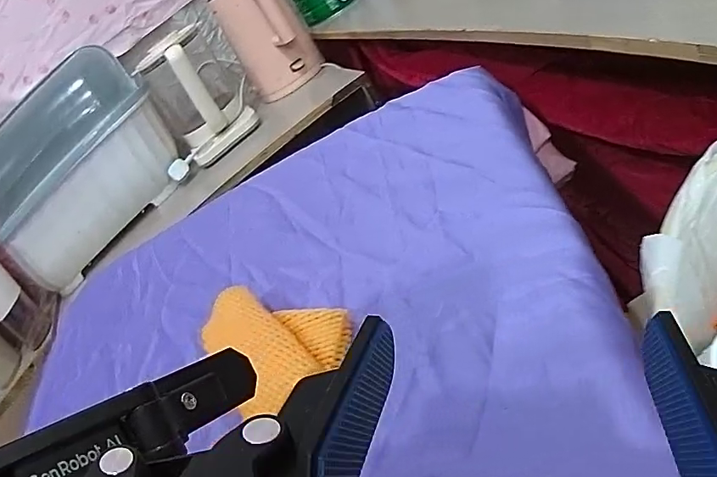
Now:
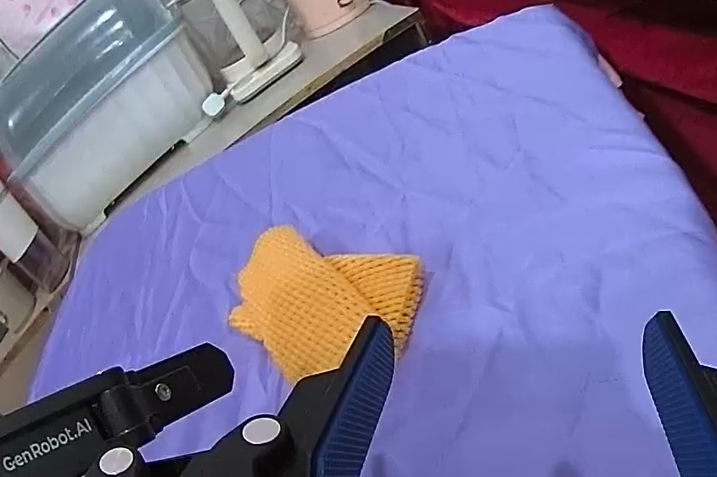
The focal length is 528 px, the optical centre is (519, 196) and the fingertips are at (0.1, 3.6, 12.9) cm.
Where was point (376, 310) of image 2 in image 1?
[314, 357]
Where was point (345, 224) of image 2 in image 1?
[292, 282]
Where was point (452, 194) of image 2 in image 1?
[380, 254]
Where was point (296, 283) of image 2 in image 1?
[250, 336]
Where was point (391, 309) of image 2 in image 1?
[326, 355]
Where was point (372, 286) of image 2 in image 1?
[311, 337]
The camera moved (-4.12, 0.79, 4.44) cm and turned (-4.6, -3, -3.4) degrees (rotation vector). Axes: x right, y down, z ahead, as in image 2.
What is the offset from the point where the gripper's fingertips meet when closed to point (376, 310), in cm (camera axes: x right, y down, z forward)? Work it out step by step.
Same point in image 1: (314, 357)
Lens distortion: too large to triangulate
Depth ≈ 26.5 cm
Right of the camera ≈ -7.4 cm
Down from the camera ≈ 6.0 cm
From the fingertips = (right, down, depth) − fingertips = (-7.4, 6.0, 26.5) − (0.1, 3.6, 12.9) = (-7.5, 2.4, 13.6) cm
Between the fingers? no
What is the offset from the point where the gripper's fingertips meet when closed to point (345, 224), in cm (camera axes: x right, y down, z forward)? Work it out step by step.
Same point in image 1: (292, 282)
Lens distortion: too large to triangulate
Depth ≈ 36.7 cm
Right of the camera ≈ -12.5 cm
Down from the camera ≈ 2.0 cm
From the fingertips = (right, down, depth) − fingertips = (-12.5, 2.0, 36.7) − (0.1, 3.6, 12.9) = (-12.6, -1.6, 23.8) cm
Between the fingers? no
